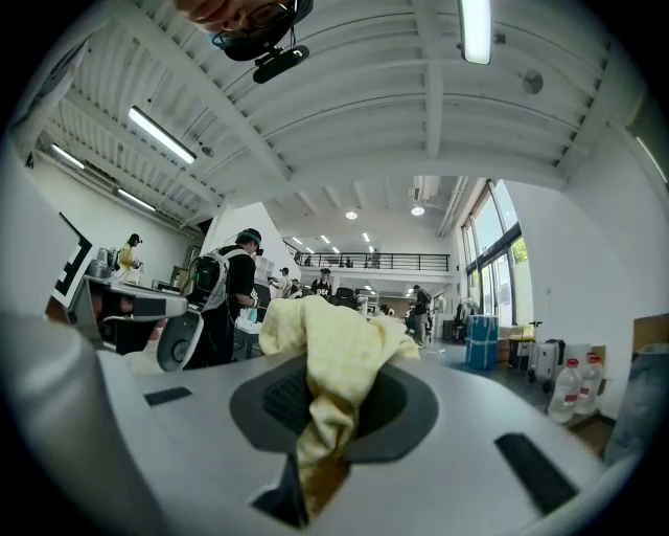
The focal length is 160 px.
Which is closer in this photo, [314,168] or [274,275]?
[314,168]

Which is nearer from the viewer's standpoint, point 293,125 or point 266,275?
point 293,125

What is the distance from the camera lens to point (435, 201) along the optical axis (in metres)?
5.288

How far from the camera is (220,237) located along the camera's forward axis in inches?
100.39

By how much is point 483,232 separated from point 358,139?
4781 millimetres

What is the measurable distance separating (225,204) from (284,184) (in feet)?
5.252

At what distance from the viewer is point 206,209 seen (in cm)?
291.0

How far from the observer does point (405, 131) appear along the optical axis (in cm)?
128.5

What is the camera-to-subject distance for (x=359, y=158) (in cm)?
170.6

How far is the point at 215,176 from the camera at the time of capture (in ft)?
7.031

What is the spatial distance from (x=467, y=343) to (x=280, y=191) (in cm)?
413.7

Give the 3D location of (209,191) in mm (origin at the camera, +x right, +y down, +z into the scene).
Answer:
(-2609, -1542, 2469)

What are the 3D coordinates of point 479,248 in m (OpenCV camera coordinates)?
(4.466, -0.598, 4.016)

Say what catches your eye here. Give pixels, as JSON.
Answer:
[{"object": "yellow cloth", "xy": [329, 347]}]

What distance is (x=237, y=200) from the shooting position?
2537mm

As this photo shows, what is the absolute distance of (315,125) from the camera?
4.463ft

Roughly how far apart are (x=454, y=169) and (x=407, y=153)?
0.556 metres

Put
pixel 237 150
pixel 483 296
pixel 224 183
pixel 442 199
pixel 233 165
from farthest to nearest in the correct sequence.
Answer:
pixel 442 199 > pixel 483 296 > pixel 224 183 > pixel 233 165 > pixel 237 150
